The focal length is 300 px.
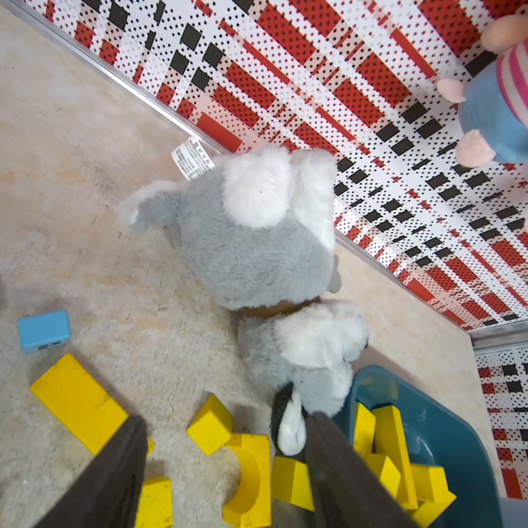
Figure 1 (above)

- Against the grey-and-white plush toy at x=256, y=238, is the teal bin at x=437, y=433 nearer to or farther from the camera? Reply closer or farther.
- farther
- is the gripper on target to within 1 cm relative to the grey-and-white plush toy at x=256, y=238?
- no
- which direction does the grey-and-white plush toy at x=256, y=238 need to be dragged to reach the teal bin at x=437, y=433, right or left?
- right
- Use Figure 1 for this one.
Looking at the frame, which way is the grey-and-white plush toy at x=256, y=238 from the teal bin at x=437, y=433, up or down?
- up
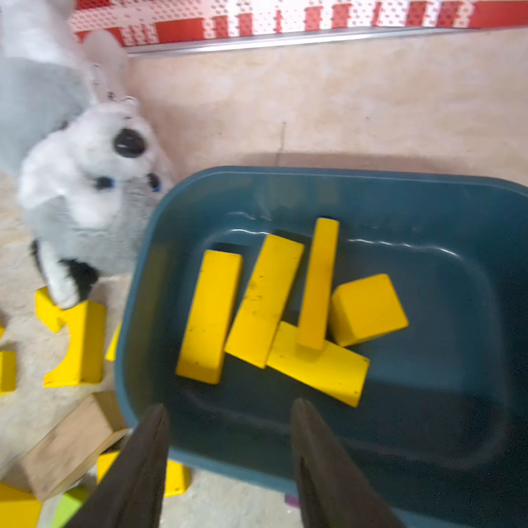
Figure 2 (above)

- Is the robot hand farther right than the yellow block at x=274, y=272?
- no
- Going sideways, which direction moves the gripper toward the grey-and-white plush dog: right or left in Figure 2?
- left
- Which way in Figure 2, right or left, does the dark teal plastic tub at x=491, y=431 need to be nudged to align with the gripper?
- left
